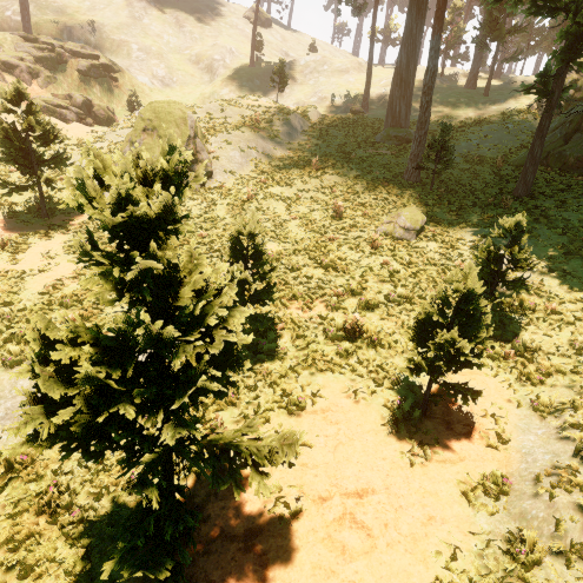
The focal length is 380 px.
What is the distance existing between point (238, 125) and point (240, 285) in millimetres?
21387

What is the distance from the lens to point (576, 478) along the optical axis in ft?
20.2

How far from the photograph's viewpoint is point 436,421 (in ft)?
27.8

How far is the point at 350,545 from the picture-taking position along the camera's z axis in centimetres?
620

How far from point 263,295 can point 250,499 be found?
4559 millimetres

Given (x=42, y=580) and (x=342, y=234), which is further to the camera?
(x=342, y=234)

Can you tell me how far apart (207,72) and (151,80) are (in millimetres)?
8475

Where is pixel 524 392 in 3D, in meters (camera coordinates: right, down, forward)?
(5.87, 2.54, 9.12)

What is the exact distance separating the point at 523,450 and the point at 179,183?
8189 millimetres

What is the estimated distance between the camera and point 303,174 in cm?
2209

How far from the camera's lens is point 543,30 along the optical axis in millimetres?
51104

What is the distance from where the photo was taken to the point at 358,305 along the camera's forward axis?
11982mm

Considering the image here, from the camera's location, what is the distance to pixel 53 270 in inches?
575

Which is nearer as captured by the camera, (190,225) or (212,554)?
(190,225)

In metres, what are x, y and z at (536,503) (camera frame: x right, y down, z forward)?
(4.20, 3.63, 6.21)

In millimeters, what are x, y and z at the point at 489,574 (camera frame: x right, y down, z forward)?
(3033, 4316, 5599)

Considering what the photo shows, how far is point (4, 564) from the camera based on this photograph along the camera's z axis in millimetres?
6329

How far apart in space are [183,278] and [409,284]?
9.51m

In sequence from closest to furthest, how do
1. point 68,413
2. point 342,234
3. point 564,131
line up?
point 68,413
point 342,234
point 564,131

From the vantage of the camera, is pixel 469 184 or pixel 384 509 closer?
pixel 384 509

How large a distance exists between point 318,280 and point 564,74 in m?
15.2

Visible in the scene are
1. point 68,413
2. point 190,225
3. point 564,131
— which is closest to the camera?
point 190,225

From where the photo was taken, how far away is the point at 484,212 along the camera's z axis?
17685 mm
